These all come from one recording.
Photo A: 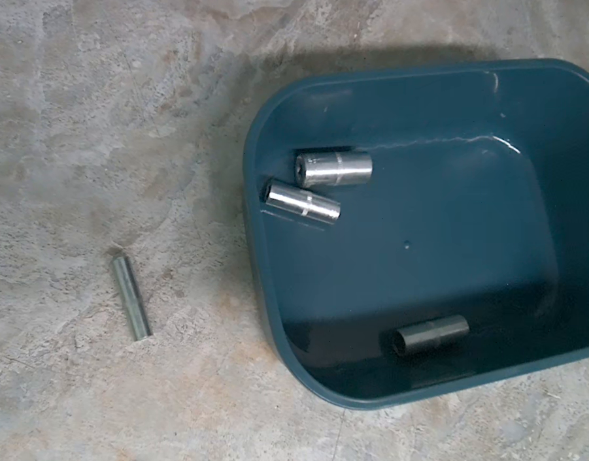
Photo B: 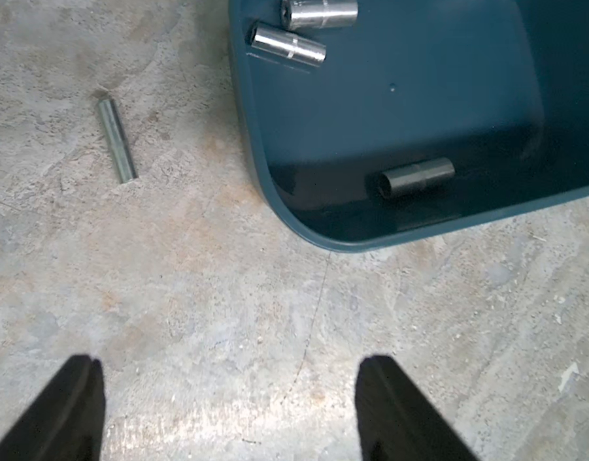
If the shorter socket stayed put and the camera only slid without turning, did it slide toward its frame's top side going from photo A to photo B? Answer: No.
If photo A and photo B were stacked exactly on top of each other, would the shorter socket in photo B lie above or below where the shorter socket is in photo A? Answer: Above.
